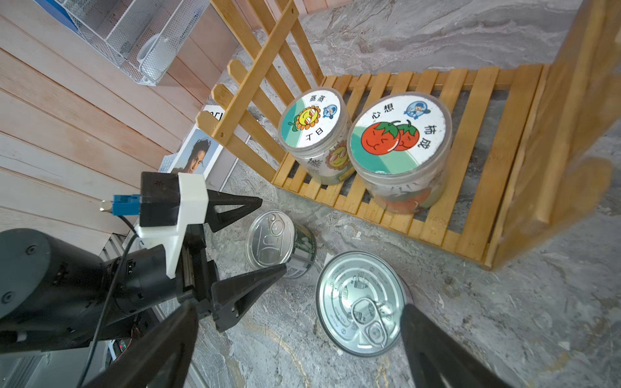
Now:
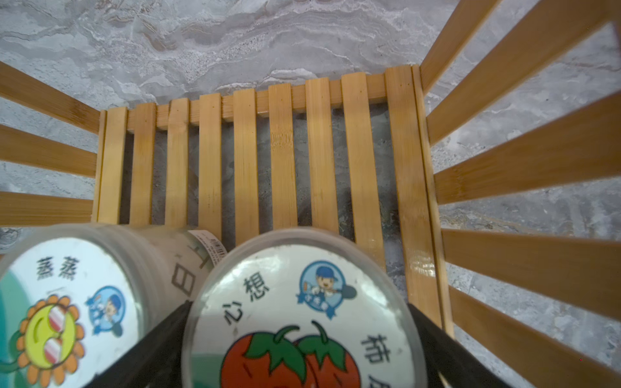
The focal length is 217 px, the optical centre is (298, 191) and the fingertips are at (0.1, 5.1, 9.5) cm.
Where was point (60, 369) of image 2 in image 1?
[308, 125]
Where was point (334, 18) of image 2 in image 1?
[492, 37]
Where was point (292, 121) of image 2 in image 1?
[430, 91]
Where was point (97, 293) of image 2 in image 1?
[328, 106]
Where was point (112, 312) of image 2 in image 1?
[331, 112]
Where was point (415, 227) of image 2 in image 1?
[498, 163]
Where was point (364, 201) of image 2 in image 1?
[464, 140]
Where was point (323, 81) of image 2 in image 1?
[463, 70]
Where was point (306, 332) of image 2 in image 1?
[402, 123]
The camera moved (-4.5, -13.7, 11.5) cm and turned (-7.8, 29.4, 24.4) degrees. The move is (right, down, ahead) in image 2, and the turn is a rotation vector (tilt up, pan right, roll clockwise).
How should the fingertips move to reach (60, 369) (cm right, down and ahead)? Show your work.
In image 1: (308, 125)
Lens distortion: small, but non-square pixels can throw off triangulation
Depth ≈ 8.5 cm
Right of the camera ≈ -9.3 cm
Down from the camera ≈ 6.5 cm
From the fingertips = (right, down, depth) - fingertips = (-9.3, 6.5, 8.5) - (0.1, 5.1, 9.5) = (-9.4, 1.4, -1.0) cm
Would the fingertips close on that exact spot? no
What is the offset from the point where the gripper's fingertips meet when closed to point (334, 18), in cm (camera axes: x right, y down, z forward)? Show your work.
In image 1: (492, 37)
Lens distortion: small, but non-square pixels can throw off triangulation
Depth ≈ 21.0 cm
Right of the camera ≈ 3.5 cm
Down from the camera ≈ -15.6 cm
From the fingertips = (right, down, depth) - fingertips = (3.5, -15.6, 21.0) - (0.1, 5.1, 9.5) = (3.4, -20.7, 11.5) cm
Would the fingertips close on that exact spot? no
